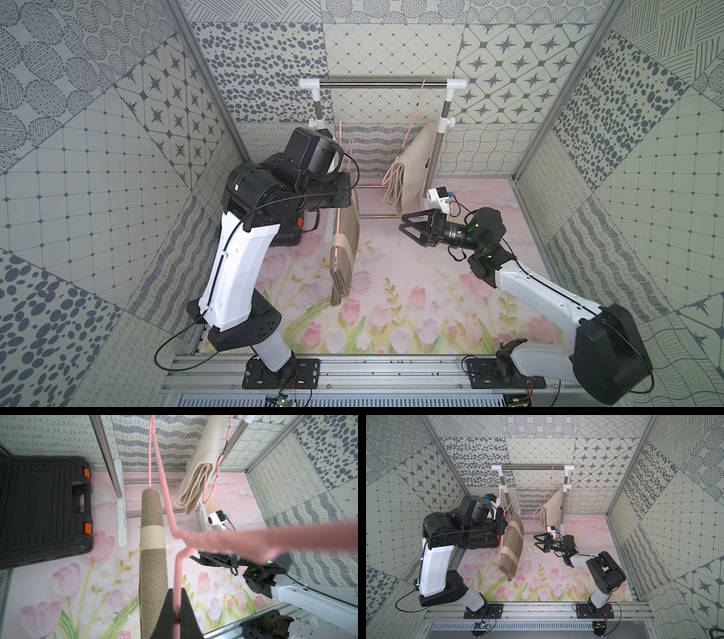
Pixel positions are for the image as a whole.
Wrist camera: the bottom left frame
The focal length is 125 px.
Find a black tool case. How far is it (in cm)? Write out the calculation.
Location: (42, 507)
Edges: (46, 456), (46, 561)
Size in the image = 561 - 456 = 105 px
Real size ~ 37.0 cm
Distance from the camera = focal length * real size / size in the image = 125 * 37.0 / 105 = 44.0 cm
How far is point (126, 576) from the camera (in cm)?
47.2
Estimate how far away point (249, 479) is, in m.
0.820
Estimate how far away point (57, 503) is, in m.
0.432
